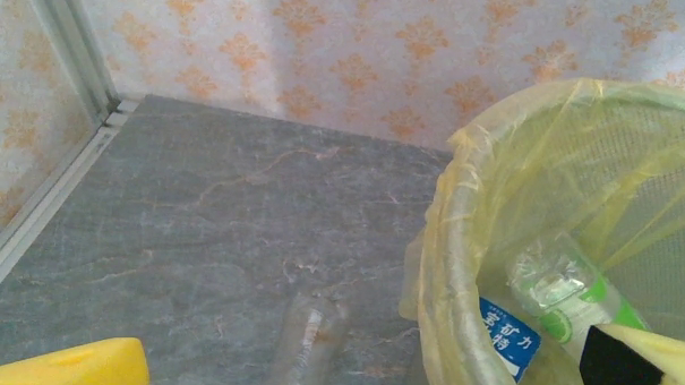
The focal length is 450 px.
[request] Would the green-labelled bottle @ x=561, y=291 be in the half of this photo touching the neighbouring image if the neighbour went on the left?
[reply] No
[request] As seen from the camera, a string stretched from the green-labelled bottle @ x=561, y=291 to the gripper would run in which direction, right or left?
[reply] Left
